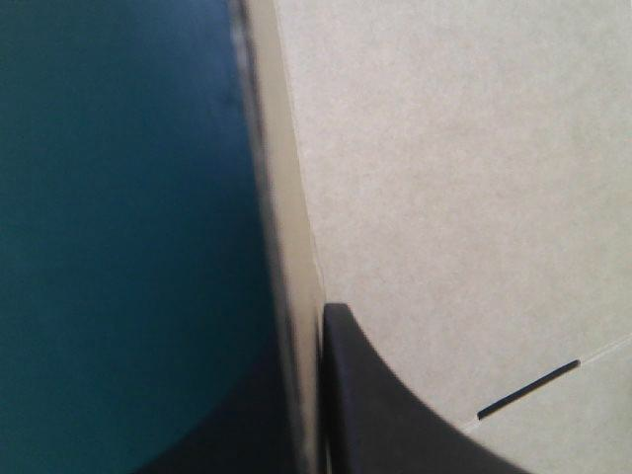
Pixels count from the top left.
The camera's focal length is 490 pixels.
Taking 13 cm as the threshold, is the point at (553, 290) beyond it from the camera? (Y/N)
Y
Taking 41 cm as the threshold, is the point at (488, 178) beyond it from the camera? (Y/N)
N
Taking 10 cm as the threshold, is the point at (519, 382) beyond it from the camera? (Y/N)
Y
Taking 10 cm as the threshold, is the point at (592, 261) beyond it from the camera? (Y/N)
Y
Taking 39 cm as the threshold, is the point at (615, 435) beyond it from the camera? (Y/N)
N
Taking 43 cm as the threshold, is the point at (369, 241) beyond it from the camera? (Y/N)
N
